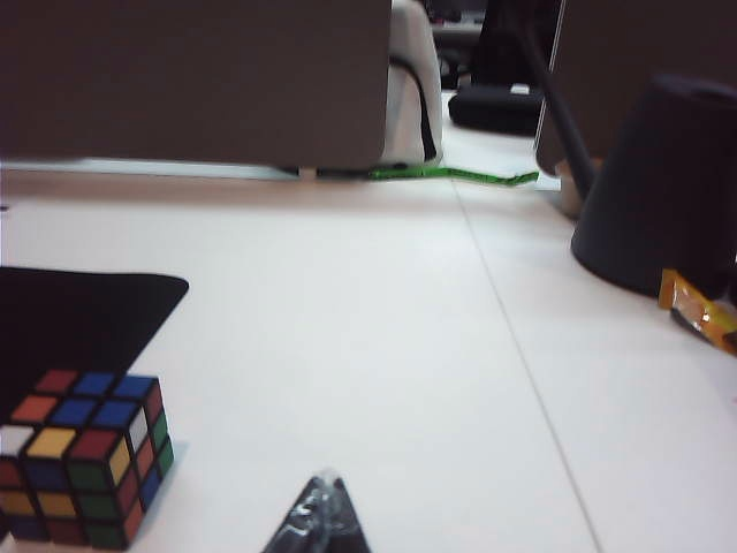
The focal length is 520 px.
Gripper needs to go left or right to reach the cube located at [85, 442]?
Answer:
left
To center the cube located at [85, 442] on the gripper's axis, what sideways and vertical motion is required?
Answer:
12.0 cm left / 10.1 cm down
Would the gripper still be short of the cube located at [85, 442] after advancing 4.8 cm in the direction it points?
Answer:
yes
